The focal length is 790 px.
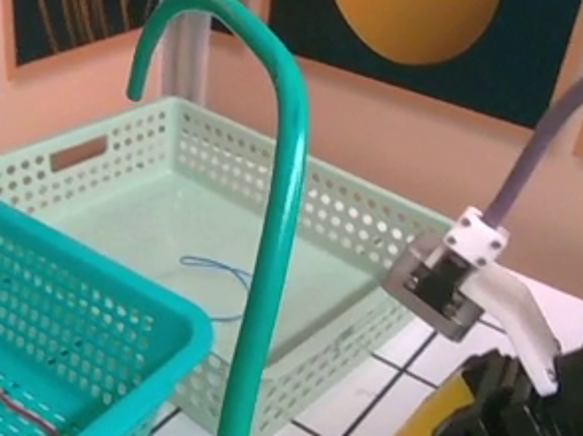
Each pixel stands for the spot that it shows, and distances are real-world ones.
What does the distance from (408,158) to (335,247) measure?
165 millimetres

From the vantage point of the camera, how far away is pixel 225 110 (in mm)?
935

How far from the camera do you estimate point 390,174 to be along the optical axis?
84.7cm

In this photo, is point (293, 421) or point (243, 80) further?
point (243, 80)

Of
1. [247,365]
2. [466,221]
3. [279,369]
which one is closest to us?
[247,365]

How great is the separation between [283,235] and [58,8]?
74.1 centimetres

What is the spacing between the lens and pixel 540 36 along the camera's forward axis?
713mm

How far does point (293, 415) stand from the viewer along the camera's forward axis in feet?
1.77

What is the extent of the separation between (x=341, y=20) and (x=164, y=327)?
0.45 m

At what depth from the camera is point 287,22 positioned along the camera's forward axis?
0.85 metres

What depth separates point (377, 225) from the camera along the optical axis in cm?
68.2

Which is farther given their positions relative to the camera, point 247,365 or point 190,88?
point 190,88

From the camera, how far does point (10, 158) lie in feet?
2.13

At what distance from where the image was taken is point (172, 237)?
713mm

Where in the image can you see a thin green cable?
[255, 327]

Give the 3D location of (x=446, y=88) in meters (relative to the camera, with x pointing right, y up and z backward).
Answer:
(0.147, 0.124, -0.778)

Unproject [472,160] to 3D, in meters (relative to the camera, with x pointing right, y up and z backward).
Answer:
(0.175, 0.056, -0.790)

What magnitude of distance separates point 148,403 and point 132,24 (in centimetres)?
55.6
